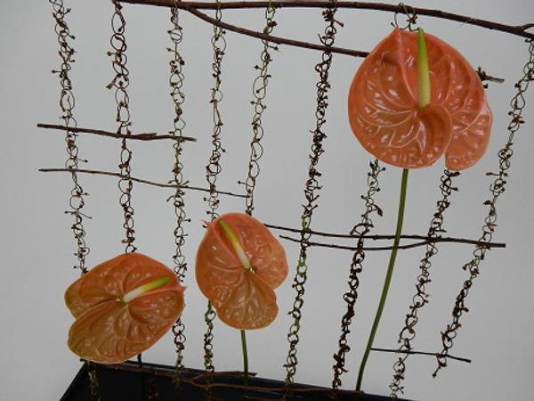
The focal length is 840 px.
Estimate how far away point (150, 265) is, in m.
0.778
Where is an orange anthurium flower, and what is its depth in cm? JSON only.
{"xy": [414, 110], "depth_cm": 68.2}
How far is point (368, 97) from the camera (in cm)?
68.1
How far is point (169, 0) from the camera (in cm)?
71.5
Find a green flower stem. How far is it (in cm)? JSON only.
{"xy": [386, 275], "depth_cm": 76.8}
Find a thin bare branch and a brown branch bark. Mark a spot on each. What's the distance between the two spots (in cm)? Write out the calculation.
Thin bare branch: at (133, 179), depth ~ 77.7 cm
Brown branch bark: at (389, 236), depth ~ 78.4 cm
Offset in the image plane ~ 24.4 cm
Depth offset = 78.4 - 77.7 = 0.7 cm
Distance = sqrt(offset in the image plane**2 + depth offset**2) = sqrt(24.4**2 + 0.7**2) = 24.4 cm
